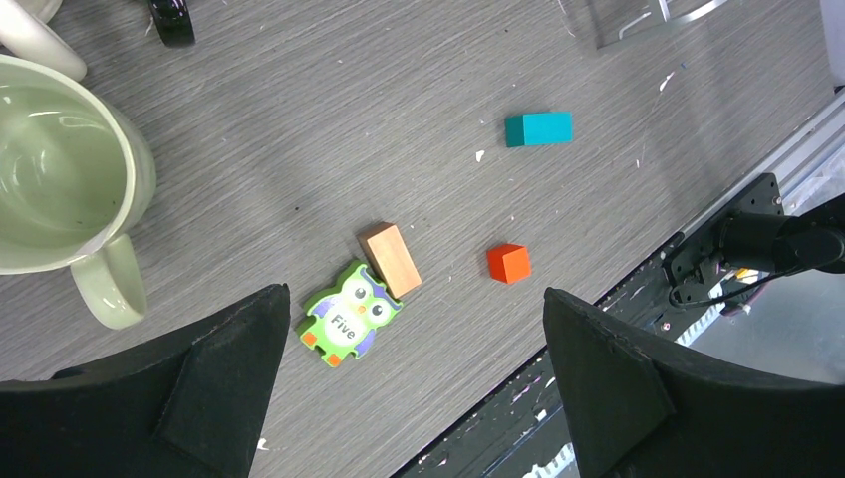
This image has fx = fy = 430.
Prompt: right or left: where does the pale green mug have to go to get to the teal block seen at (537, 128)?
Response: Right

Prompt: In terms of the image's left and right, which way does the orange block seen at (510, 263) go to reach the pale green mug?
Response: Left

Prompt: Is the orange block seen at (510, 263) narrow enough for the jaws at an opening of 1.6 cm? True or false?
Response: False

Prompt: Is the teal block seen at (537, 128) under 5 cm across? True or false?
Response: True

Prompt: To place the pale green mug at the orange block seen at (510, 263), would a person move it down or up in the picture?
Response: Down

